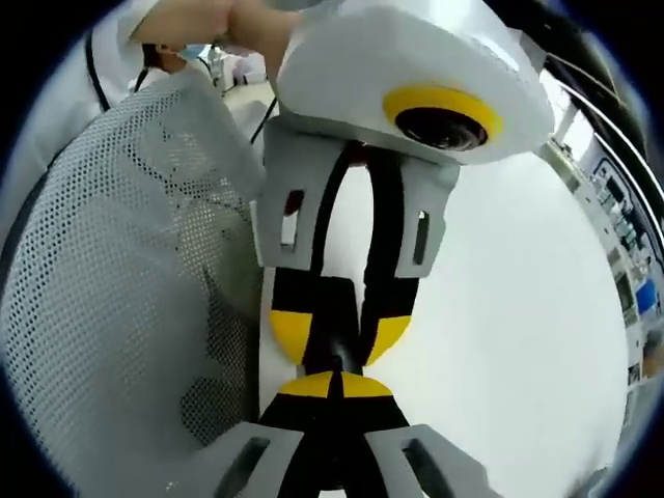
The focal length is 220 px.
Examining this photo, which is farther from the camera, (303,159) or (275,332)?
(275,332)

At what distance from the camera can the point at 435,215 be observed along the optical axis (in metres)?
0.099

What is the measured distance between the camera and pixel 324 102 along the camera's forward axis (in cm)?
4.2

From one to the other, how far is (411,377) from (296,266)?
12.2cm

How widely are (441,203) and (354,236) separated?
0.111 meters

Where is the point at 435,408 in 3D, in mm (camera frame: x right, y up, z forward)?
(80, -113, 131)

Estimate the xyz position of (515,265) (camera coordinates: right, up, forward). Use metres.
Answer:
(0.234, 0.000, 0.210)

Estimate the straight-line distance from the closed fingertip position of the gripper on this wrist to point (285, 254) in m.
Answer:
0.074

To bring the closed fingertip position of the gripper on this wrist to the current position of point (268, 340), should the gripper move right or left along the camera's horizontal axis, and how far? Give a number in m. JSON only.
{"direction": "left", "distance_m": 0.059}

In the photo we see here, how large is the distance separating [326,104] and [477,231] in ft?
0.851

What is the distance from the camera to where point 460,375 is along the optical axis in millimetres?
145

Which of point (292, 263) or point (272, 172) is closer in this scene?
point (272, 172)

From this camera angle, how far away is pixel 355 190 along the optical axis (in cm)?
23.4

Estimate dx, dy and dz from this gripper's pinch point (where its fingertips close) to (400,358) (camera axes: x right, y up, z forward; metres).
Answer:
(0.040, -0.016, 0.023)

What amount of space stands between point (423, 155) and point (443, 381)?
0.534 ft

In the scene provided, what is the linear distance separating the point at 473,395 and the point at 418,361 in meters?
0.068

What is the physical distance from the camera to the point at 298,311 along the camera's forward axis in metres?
0.115

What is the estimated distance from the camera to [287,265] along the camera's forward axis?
0.102 meters

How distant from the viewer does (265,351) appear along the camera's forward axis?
0.474ft

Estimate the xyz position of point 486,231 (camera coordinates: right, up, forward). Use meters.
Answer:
(0.197, 0.043, 0.230)

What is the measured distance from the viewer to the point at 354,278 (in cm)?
18.0

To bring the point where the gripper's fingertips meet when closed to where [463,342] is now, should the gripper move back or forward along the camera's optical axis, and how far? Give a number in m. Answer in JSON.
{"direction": "forward", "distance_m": 0.032}

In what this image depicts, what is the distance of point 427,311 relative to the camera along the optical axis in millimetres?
172

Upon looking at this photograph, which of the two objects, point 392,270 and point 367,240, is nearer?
point 392,270

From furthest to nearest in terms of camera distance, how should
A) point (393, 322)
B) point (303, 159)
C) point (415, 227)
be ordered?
point (393, 322)
point (415, 227)
point (303, 159)

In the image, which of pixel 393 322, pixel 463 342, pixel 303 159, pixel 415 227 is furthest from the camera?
pixel 463 342
